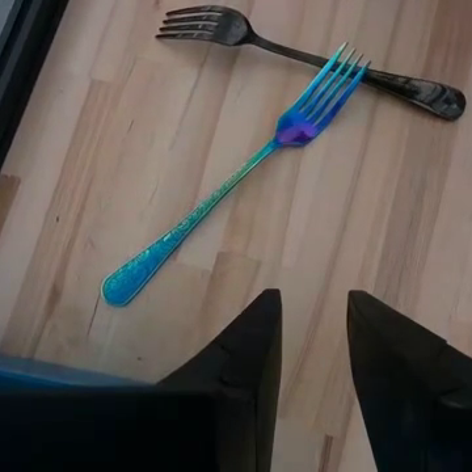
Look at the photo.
- From the camera, how far is the blue fork at (295, 129)?
- The depth is 25.7 cm.
- How far away from the viewer does the dark fork at (310, 59) sit?
- About 26.6 cm from the camera.
- in gripper frame, up/down to the dark fork at (310, 59)?
- About 7.1 cm up.
